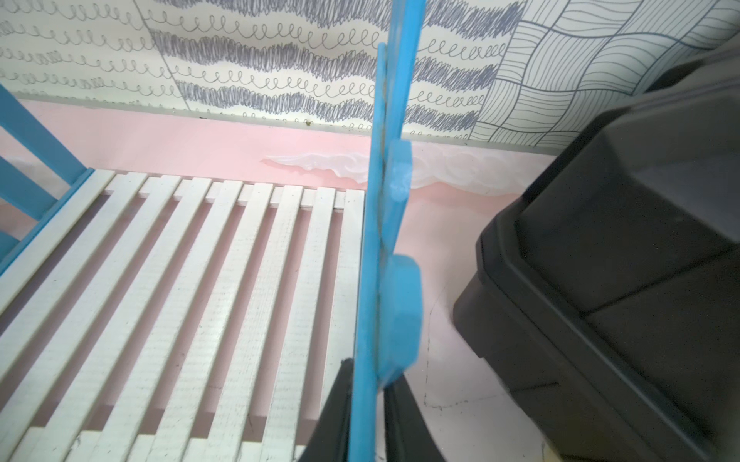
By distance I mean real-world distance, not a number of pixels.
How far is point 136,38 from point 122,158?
0.139m

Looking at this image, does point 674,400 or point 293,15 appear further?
point 293,15

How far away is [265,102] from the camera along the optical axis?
0.362m

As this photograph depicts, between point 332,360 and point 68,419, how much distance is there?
0.156 m

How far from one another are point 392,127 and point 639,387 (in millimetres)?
125

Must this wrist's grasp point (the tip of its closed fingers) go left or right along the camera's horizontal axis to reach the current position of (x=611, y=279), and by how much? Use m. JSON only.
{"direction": "right", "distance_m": 0.087}

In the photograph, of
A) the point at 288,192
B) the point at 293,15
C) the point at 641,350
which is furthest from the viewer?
the point at 293,15

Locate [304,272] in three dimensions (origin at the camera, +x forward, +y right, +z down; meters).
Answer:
(0.213, -0.051, 0.035)

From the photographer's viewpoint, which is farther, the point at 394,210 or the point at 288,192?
the point at 288,192

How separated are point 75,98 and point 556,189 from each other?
581 mm

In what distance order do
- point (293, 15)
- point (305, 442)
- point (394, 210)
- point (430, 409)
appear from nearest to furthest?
point (394, 210) < point (305, 442) < point (430, 409) < point (293, 15)

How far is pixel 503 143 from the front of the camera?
382 millimetres

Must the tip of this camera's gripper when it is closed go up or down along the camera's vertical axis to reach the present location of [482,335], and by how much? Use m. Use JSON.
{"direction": "down", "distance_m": 0.020}

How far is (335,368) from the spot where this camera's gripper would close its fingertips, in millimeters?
92

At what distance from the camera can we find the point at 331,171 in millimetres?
306

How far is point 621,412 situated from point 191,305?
24.9 centimetres

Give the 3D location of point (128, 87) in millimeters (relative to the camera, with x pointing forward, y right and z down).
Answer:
(360, -332, -179)

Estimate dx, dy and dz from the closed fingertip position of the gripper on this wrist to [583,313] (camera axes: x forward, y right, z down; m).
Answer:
(0.010, 0.087, -0.017)

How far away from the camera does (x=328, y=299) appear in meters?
0.205

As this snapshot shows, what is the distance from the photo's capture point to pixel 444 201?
0.290 metres

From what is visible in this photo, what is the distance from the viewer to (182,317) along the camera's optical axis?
18.8 centimetres

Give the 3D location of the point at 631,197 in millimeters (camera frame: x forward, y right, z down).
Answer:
(80, 82, -8)

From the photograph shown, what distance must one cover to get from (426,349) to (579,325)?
11.9 cm

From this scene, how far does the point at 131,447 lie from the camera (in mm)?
149

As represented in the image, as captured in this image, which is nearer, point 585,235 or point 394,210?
point 394,210

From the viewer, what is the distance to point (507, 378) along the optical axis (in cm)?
18.2

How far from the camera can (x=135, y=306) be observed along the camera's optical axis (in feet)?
0.623
